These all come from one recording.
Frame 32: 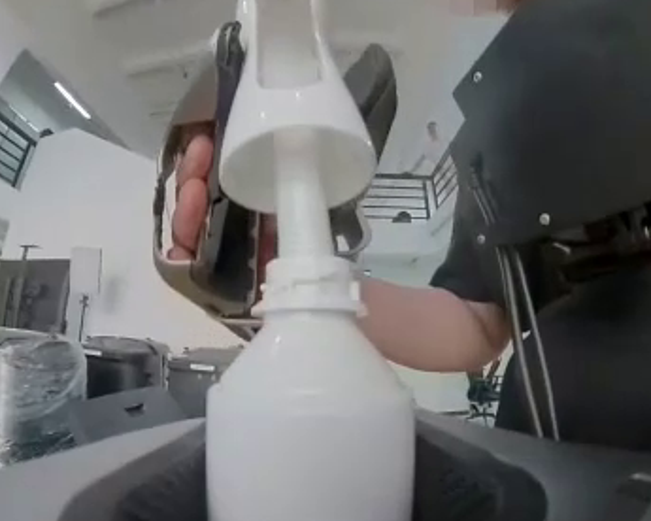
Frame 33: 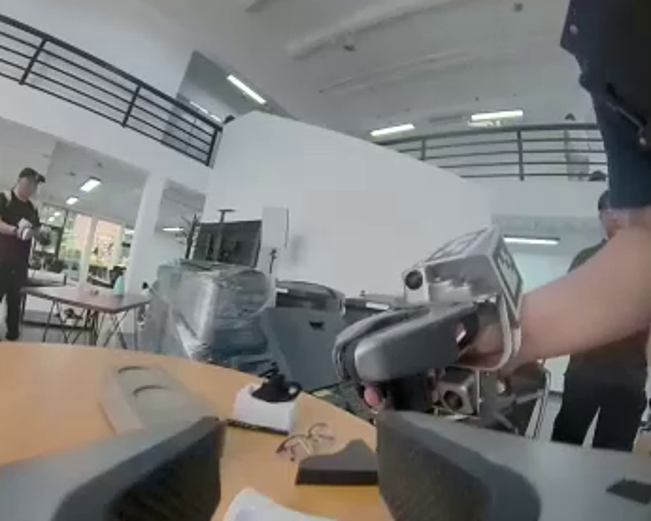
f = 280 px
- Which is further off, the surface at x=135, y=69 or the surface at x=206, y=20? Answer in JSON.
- {"result": "surface at x=206, y=20"}
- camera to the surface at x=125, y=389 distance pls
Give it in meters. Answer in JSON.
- {"result_m": 0.45}
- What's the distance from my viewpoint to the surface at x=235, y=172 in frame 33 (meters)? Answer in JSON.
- {"result_m": 5.18}
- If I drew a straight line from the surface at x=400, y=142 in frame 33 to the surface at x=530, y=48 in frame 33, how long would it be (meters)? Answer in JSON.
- {"result_m": 4.27}
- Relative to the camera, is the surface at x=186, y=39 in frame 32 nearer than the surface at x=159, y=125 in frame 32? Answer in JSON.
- {"result": true}
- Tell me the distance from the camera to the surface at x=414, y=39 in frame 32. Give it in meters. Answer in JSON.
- {"result_m": 5.41}
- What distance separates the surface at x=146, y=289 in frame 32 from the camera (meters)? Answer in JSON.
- {"result_m": 3.03}
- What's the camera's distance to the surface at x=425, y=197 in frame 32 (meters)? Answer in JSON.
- {"result_m": 6.02}
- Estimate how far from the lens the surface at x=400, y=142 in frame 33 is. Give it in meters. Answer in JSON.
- {"result_m": 5.80}
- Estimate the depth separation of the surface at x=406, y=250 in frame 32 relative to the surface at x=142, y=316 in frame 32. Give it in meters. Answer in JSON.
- {"result_m": 2.44}
